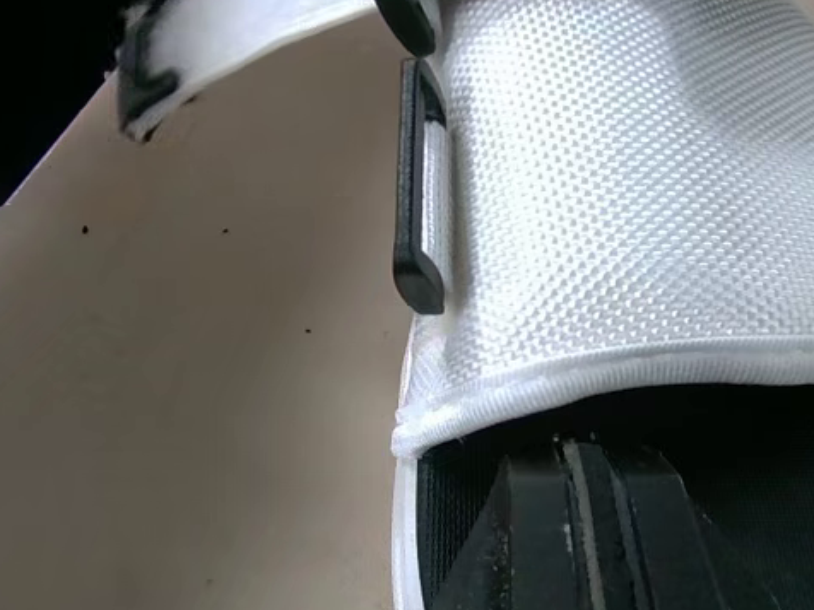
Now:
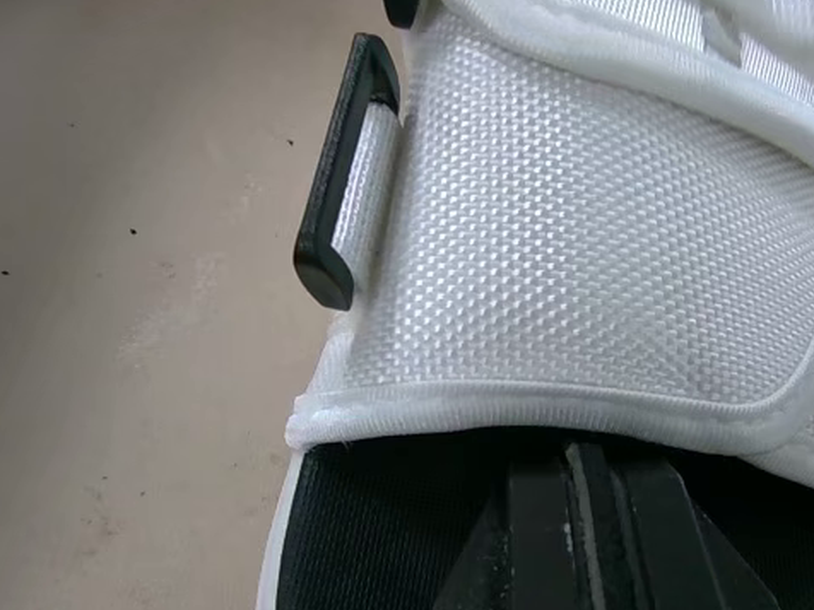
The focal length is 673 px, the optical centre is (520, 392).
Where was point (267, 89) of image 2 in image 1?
hidden
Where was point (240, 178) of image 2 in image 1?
hidden
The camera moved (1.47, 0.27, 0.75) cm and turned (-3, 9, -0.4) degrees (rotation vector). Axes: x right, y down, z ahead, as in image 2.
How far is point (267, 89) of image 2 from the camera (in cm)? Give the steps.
Match in image 1: hidden, so can't triangulate
Estimated depth ≈ 14.5 cm
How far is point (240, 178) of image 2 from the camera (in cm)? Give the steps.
Match in image 1: hidden, so can't triangulate
Estimated depth ≈ 13.4 cm
